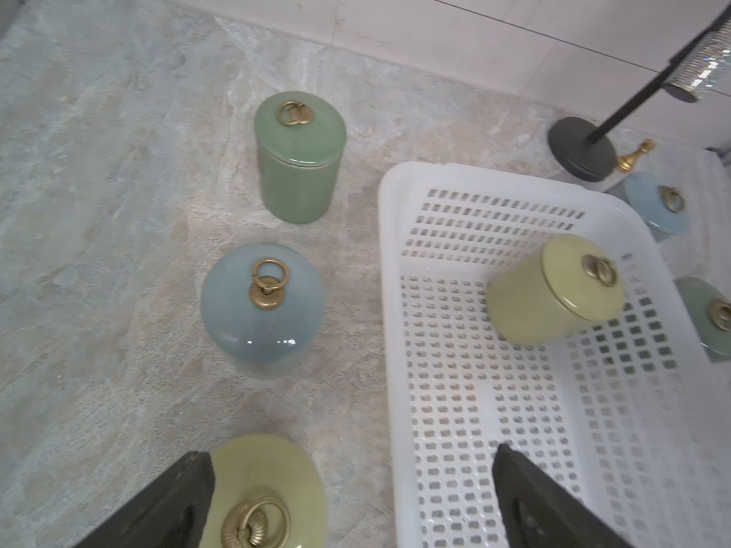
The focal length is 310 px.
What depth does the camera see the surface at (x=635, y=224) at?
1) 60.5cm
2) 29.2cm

2)

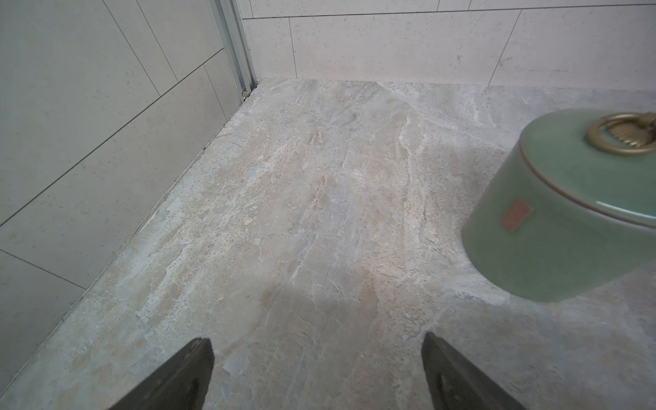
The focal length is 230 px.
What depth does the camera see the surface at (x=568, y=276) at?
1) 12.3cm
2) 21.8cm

1)

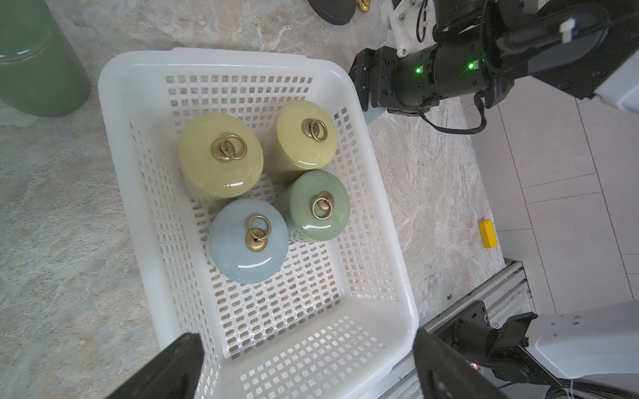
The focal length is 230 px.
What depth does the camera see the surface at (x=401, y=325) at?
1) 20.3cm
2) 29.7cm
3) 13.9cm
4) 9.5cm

2)

